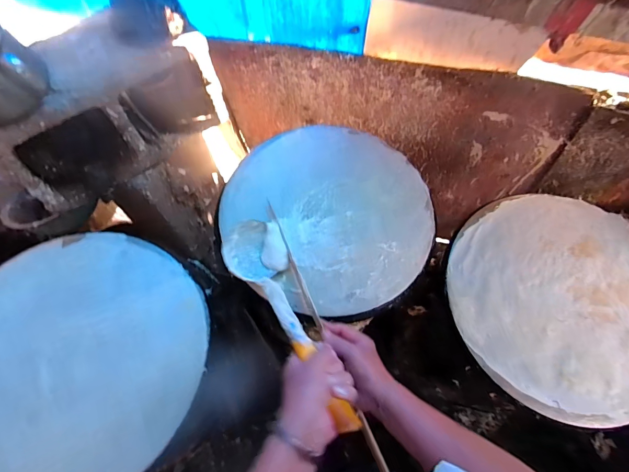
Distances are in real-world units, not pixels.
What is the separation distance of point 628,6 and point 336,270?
1.901ft

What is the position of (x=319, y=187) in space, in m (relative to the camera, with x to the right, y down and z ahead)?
(0.011, -0.087, 0.639)

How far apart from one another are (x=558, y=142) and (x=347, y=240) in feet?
1.890

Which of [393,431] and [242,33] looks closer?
[393,431]

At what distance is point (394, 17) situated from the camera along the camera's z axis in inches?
26.54

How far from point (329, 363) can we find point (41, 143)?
56.9 cm

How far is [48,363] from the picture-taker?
0.509 meters

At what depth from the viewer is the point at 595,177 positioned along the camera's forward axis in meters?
0.836

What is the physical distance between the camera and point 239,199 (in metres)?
0.631

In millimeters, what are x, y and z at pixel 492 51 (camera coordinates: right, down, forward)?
(340, -351, 670)

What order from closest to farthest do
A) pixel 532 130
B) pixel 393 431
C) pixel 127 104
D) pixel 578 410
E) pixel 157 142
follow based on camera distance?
pixel 393 431, pixel 578 410, pixel 127 104, pixel 157 142, pixel 532 130

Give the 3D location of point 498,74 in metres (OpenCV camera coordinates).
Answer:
(0.368, -0.321, 0.699)

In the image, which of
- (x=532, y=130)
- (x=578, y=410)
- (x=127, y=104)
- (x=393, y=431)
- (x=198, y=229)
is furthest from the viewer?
(x=198, y=229)

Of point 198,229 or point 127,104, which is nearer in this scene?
point 127,104

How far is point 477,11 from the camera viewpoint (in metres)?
0.556

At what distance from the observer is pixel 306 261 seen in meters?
0.587

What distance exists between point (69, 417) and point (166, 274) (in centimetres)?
21.8

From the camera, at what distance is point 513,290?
0.571 m

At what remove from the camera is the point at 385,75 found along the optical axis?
2.520ft

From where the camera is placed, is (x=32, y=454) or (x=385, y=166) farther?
(x=385, y=166)

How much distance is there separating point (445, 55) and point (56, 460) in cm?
91.1

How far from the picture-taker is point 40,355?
513 mm

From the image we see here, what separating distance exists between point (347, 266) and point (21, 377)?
0.479 meters
